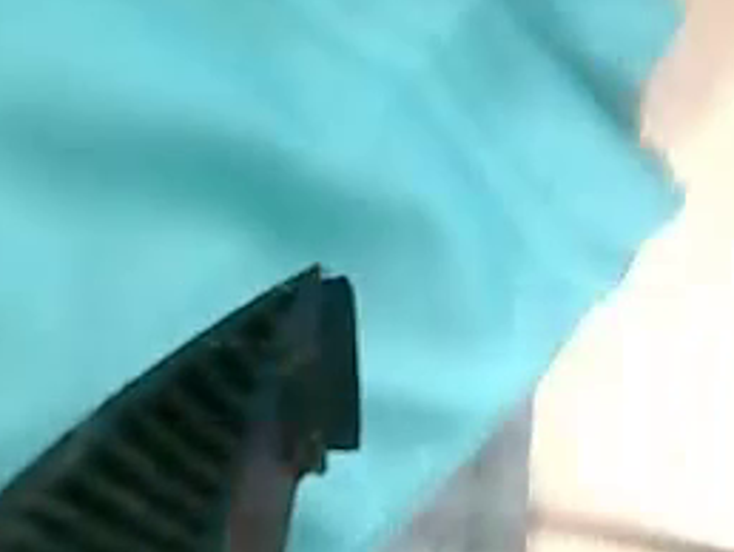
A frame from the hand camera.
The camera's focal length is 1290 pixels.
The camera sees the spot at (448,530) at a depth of 19.5 cm.
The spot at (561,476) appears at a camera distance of 19.2 cm.
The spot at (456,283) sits 15.7 cm from the camera.
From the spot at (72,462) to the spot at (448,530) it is 10.0 cm.
